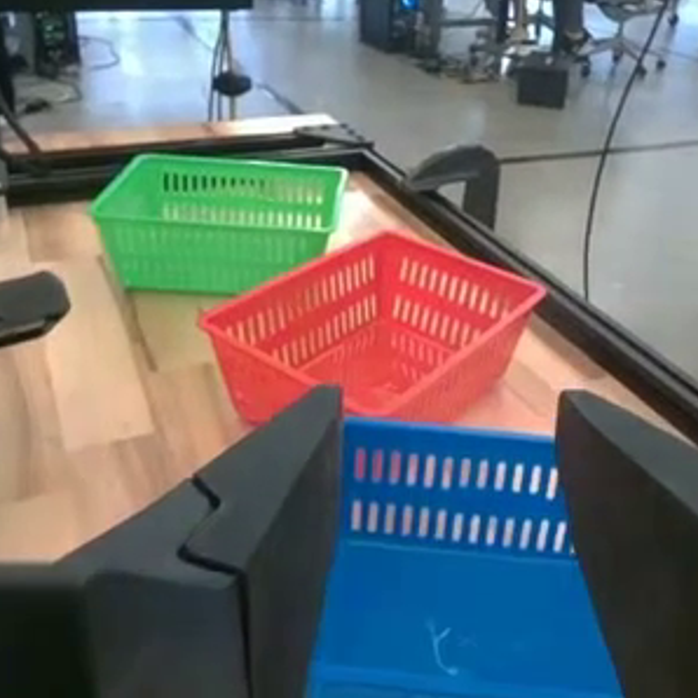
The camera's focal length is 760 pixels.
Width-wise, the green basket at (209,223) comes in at 14.6 cm.
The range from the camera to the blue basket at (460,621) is 28.4 cm.
